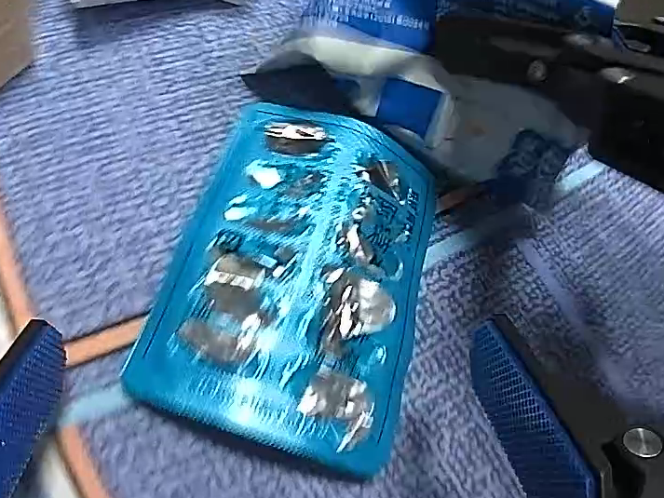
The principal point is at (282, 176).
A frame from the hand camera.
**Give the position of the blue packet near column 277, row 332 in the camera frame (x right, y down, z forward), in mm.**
[1, 35, 127]

